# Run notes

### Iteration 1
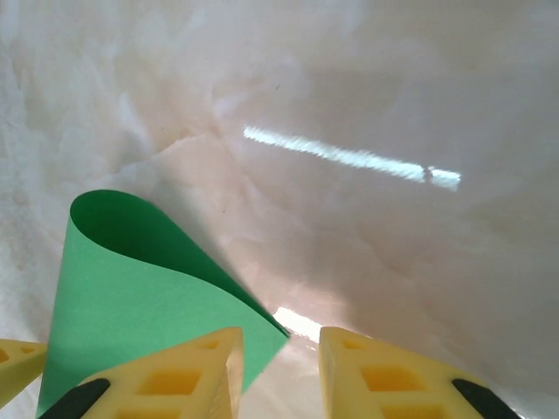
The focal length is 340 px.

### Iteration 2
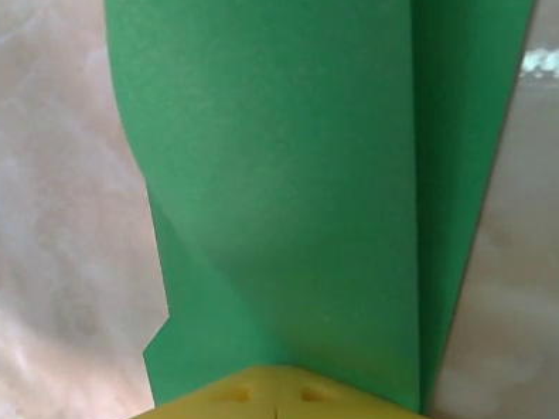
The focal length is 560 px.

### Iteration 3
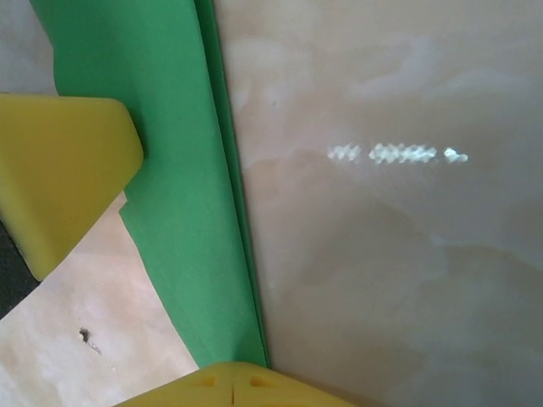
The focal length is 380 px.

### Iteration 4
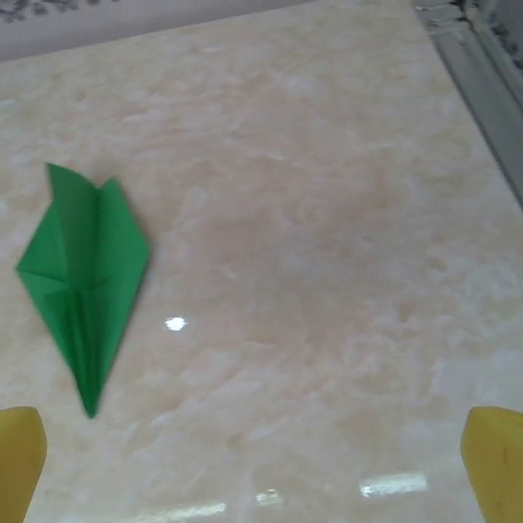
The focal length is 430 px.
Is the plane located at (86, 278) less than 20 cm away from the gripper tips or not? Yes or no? No
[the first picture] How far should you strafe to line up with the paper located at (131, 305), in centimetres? 5.6 to the left
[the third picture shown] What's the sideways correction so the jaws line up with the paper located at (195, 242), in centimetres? 0.9 to the left
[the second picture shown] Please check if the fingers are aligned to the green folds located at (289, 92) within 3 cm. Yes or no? No
